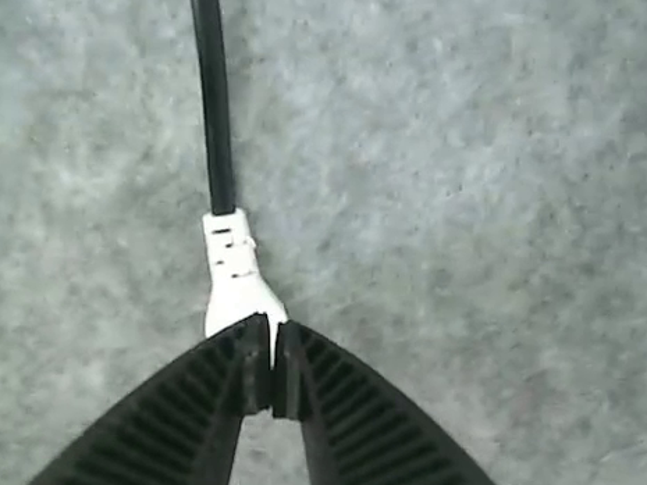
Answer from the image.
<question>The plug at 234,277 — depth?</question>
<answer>~14.7 cm</answer>
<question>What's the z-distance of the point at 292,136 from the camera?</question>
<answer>~13.8 cm</answer>
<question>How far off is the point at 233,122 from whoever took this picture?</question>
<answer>~13.5 cm</answer>
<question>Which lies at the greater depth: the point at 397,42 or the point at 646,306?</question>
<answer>the point at 646,306</answer>
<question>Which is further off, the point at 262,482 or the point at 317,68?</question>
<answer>the point at 262,482</answer>
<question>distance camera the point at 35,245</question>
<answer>~14.2 cm</answer>
